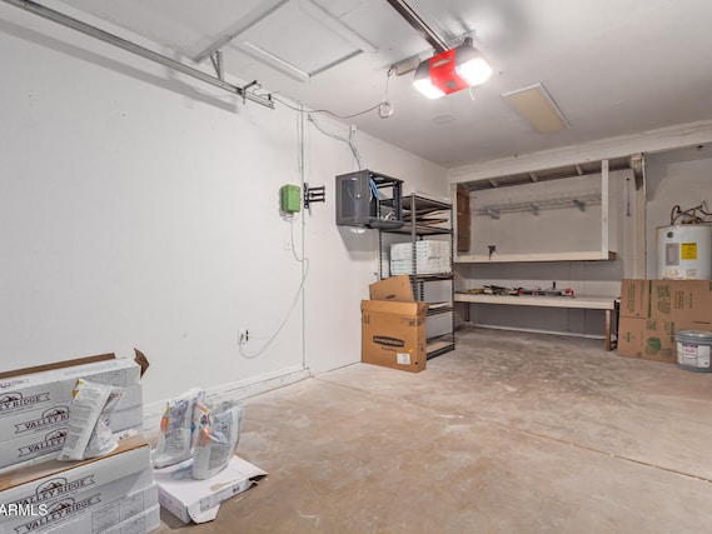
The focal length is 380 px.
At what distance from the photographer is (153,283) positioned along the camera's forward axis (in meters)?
2.46

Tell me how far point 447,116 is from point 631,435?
2.99m

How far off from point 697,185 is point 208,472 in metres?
5.74

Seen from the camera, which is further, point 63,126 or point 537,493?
point 63,126

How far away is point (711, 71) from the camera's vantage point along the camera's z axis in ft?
9.49

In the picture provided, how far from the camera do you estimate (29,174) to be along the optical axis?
2.00 metres

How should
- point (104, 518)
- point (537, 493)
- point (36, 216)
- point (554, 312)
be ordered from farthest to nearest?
point (554, 312) → point (36, 216) → point (537, 493) → point (104, 518)

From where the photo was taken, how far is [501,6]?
2.12 m

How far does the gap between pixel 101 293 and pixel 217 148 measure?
4.20 feet

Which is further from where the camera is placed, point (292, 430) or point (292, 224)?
point (292, 224)

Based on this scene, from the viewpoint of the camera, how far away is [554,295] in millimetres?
4966

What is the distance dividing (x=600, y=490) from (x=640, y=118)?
3.72 meters

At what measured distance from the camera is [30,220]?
2.00 meters

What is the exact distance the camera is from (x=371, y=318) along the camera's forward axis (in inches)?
157

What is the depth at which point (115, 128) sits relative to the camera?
90.8 inches

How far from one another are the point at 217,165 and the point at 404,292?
211 centimetres

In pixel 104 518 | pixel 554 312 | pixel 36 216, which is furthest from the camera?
pixel 554 312

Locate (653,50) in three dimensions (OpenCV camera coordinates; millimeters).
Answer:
(2049, -1489, 2578)

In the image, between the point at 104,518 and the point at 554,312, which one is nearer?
the point at 104,518

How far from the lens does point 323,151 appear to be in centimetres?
368

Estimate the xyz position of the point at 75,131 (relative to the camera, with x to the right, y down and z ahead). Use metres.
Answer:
(-1.59, -0.77, 2.15)

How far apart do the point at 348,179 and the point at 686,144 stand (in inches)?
143

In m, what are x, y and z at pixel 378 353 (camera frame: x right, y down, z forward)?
(0.23, 0.89, 3.88)
